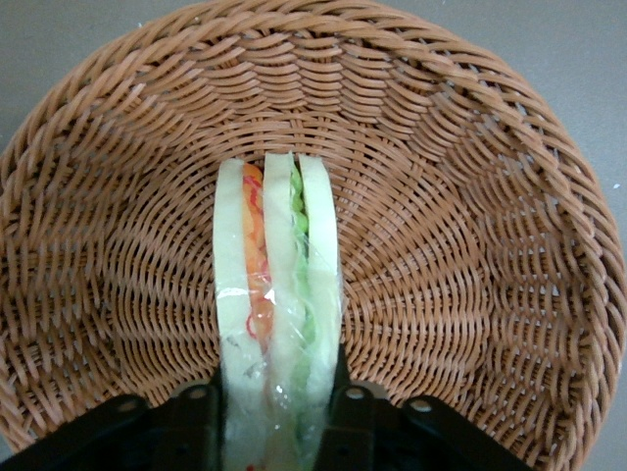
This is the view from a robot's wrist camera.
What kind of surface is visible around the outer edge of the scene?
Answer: A plain grey surface is visible around the edge.
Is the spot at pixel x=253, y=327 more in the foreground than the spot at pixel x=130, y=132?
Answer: Yes
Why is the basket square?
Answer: The basket isn't square; it is round.
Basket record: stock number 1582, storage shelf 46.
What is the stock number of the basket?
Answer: The basket's stock number is 1582.
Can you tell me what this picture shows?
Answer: A black gripper holds a clear-wrapped sandwich with orange-red and green fillings over a round, brown woven basket.
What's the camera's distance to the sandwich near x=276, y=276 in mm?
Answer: 135
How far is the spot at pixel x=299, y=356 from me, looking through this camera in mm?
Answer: 129
